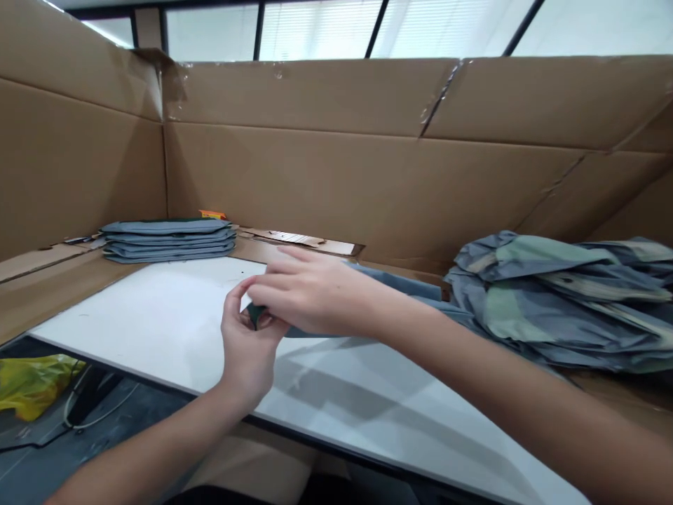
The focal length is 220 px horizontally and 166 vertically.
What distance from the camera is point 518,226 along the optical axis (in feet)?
2.416

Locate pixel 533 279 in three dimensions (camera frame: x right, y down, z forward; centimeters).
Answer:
(36.6, 7.2, 61.7)

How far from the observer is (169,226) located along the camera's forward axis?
1.455 feet

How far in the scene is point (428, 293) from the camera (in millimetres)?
400

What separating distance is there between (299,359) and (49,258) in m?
0.633

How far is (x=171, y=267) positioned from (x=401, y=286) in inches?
19.17

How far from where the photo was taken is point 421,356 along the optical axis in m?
0.187

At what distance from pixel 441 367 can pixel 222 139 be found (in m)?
0.777

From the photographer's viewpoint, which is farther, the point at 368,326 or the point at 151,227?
the point at 151,227

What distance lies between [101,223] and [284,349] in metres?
0.609

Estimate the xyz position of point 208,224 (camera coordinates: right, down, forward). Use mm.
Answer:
(-332, -102, 516)

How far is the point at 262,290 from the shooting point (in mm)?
168

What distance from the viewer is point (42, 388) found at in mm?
426

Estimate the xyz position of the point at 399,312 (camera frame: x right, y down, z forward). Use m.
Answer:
(0.040, 0.056, 0.182)

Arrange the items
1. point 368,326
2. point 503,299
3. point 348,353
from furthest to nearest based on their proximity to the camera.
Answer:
point 503,299 → point 348,353 → point 368,326

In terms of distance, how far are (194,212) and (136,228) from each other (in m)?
0.348

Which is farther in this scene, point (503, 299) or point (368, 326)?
point (503, 299)

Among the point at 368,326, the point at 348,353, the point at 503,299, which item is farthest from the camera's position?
the point at 503,299

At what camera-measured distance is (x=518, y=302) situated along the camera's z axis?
586 millimetres

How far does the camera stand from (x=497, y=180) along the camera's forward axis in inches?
26.65

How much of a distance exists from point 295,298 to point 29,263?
634mm

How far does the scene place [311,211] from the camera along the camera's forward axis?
0.721 m
